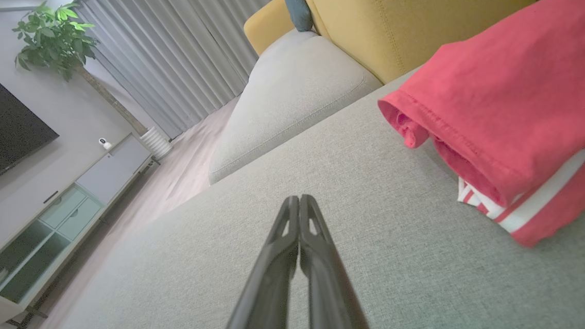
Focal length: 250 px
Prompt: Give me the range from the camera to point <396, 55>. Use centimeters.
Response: Maybe 55.1 centimeters.

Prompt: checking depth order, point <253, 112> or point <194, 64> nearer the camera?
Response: Closer: point <253, 112>

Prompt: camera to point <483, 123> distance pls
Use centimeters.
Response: That's 16.8 centimeters.

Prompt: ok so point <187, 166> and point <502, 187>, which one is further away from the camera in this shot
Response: Point <187, 166>, I'd say.

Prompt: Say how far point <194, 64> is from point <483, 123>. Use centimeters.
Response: ~406.6 centimeters

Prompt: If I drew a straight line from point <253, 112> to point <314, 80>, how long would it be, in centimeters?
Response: approx 22.3 centimeters

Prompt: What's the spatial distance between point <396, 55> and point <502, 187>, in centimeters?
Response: It's about 48.6 centimeters.

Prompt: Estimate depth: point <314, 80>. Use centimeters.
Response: 75.9 centimeters or so.

